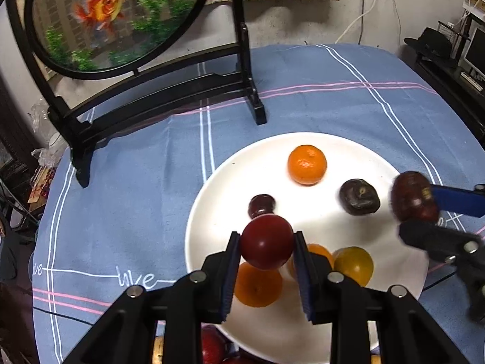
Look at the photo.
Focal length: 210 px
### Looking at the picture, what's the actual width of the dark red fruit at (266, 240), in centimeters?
~2.9 centimeters

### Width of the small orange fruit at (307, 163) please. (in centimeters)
~4.4 centimeters

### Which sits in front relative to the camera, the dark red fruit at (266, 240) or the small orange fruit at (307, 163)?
the dark red fruit

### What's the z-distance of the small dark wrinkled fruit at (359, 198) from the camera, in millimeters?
~213 millimeters

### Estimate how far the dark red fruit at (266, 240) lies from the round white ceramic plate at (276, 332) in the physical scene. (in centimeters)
~11.9 centimeters

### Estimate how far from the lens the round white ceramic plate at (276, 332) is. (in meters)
~0.159 meters

